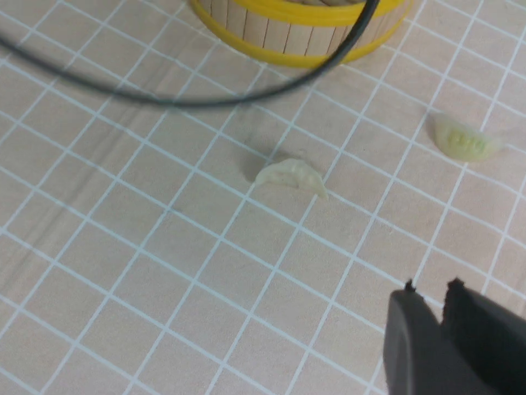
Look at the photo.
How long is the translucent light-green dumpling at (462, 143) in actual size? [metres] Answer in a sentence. Measured end to end, the translucent light-green dumpling at (462, 143) is approximately 0.053 metres.
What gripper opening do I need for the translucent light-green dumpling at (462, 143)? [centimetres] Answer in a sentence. The translucent light-green dumpling at (462, 143) has a width of 2.8 centimetres.
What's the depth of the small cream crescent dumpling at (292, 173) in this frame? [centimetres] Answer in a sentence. Looking through the camera, the small cream crescent dumpling at (292, 173) is about 39.2 centimetres away.
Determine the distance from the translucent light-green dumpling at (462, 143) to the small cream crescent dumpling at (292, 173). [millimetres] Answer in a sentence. The 3D distance between the translucent light-green dumpling at (462, 143) and the small cream crescent dumpling at (292, 173) comes to 144 millimetres.
